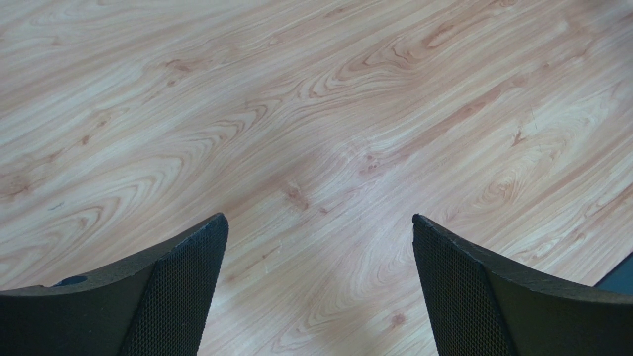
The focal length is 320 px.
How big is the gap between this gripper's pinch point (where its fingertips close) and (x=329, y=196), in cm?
19.4

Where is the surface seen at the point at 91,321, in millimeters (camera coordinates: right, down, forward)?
(-45, 27, 62)

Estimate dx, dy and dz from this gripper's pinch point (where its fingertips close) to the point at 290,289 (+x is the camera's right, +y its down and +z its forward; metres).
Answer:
(-0.031, 0.091, 0.175)

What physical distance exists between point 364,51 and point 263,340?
0.328m

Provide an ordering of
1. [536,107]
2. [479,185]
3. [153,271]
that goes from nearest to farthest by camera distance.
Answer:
[153,271] → [479,185] → [536,107]

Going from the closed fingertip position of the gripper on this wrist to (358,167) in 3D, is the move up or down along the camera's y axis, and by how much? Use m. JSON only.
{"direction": "up", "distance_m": 0.034}

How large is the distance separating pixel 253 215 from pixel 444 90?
26.6cm

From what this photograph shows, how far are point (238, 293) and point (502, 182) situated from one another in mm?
327

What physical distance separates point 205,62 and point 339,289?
0.274 m

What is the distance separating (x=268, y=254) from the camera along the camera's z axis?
32.4 cm

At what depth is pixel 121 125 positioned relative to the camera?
311 millimetres

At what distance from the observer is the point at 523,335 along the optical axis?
0.068 metres

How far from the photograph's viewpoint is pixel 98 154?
0.305m

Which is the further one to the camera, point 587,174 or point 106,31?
point 587,174

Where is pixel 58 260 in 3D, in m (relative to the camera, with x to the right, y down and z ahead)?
(-0.239, 0.073, 0.289)

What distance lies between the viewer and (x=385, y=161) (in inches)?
14.13

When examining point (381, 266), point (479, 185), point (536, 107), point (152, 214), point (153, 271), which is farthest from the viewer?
point (536, 107)

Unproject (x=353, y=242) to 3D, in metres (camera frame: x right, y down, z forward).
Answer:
(0.035, 0.065, 0.342)

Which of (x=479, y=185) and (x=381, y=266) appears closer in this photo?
(x=381, y=266)

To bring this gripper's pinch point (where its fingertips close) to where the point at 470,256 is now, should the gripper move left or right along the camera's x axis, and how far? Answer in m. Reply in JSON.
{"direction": "right", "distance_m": 0.046}

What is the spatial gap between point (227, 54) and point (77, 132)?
16.4cm

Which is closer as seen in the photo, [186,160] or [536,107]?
[186,160]

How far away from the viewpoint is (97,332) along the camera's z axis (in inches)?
2.50

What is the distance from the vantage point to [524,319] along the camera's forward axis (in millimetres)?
67

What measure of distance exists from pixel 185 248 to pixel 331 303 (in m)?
0.255

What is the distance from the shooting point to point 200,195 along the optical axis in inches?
12.54

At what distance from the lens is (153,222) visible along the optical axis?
30.8 centimetres
